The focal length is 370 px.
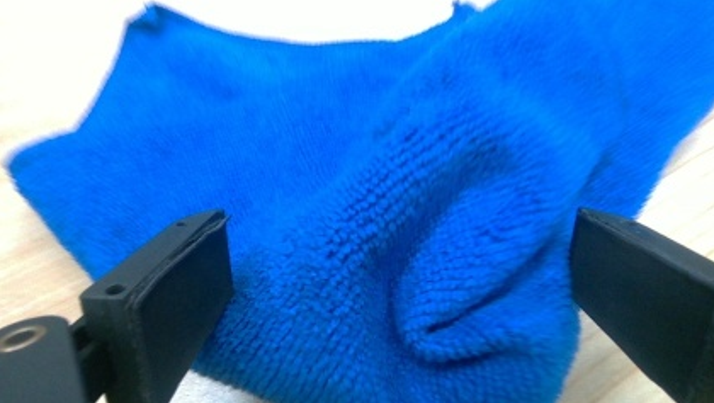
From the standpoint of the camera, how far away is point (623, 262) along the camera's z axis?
0.245 ft

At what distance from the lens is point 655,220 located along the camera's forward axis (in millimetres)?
110

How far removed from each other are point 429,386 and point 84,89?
19.2 cm

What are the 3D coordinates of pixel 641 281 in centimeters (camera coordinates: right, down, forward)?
(5.4, 1.5, 7.0)

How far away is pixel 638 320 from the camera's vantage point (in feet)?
0.232

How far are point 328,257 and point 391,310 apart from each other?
0.81 inches

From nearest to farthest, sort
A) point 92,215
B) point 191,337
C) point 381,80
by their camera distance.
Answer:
point 191,337
point 92,215
point 381,80

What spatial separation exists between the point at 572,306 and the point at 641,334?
19 mm

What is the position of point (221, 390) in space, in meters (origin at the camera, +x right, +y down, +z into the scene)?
(-0.033, 0.046, 0.089)

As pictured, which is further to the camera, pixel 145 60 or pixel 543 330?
pixel 145 60

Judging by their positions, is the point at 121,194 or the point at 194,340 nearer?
the point at 194,340

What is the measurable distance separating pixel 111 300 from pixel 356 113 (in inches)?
4.35

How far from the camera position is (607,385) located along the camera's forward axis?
97mm

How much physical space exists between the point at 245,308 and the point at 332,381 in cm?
2.6

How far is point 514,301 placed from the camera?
0.291ft

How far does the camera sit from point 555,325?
85 mm

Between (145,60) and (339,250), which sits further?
(145,60)

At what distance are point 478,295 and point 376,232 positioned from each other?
2.8 centimetres

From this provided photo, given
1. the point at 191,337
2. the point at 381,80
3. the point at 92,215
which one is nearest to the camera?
the point at 191,337

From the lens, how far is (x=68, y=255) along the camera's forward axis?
0.117 metres

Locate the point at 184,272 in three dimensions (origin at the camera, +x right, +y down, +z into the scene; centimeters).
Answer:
(-3.2, 1.3, 6.7)

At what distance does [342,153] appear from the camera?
132 millimetres

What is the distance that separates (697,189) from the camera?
12.2 cm
